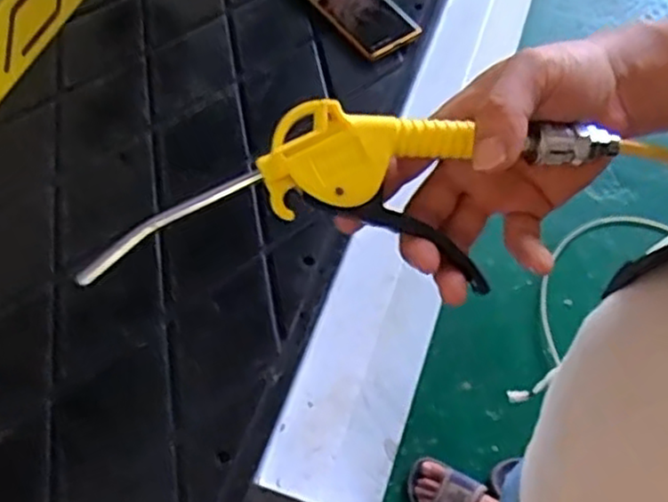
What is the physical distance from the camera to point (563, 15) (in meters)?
2.066

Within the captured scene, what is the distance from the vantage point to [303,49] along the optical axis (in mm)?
769

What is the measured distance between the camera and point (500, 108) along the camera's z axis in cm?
32.6

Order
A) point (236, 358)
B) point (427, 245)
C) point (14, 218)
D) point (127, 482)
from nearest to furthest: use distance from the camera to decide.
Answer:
point (427, 245) < point (127, 482) < point (236, 358) < point (14, 218)

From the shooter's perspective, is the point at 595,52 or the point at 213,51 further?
the point at 213,51

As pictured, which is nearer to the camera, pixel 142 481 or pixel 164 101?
pixel 142 481

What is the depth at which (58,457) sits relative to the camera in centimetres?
52.8

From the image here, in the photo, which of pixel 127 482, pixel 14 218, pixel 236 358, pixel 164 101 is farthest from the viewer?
pixel 164 101

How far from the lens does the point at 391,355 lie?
2.201ft

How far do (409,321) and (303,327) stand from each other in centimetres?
13.8

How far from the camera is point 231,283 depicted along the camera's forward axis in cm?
61.4

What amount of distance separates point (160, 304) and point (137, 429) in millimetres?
103

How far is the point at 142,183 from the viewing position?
0.679 metres

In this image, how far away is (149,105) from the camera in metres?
0.730

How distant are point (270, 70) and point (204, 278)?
10.29 inches

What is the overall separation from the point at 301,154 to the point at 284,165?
0.010 m

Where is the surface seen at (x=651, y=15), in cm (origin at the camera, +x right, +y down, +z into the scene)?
(99.1, -73.4, 214.5)

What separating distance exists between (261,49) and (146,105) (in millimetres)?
138

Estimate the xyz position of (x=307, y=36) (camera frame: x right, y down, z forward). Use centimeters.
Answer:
(-3.0, -24.3, 78.6)

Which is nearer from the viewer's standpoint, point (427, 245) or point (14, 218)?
point (427, 245)

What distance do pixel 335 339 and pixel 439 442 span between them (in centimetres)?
89.4

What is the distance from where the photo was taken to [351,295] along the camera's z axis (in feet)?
2.072

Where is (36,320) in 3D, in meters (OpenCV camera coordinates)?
(-0.251, 0.059, 0.601)
